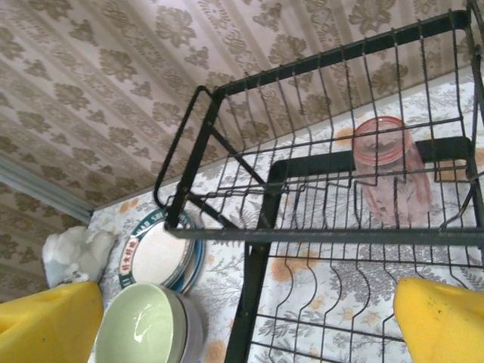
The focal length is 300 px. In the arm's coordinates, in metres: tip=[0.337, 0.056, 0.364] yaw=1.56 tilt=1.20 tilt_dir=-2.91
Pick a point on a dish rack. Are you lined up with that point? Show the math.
Dish rack: at (306, 164)
Spot straight below the gripper: below the image
Error right in the image: about -0.049 m
Error up in the image: about 0.306 m
Image right, in the arm's axes = (cos(yaw), sin(yaw)) = (cos(1.56), sin(1.56)) = (0.011, 1.000)
Image up, in the arm's axes = (-sin(yaw), cos(yaw)) = (-1.000, 0.011)
Move = error right * image right + error up * image up = -0.049 * (0.011, 1.000) + 0.306 * (-1.000, 0.011) = (-0.307, -0.046) m
New position = tip + move = (0.337, 0.056) + (-0.307, -0.046) = (0.030, 0.010) m
Distance to move = sqrt((-0.307)^2 + (-0.046)^2) = 0.310 m
Lined up (within 0.02 m)? 0.310 >= 0.02, so no
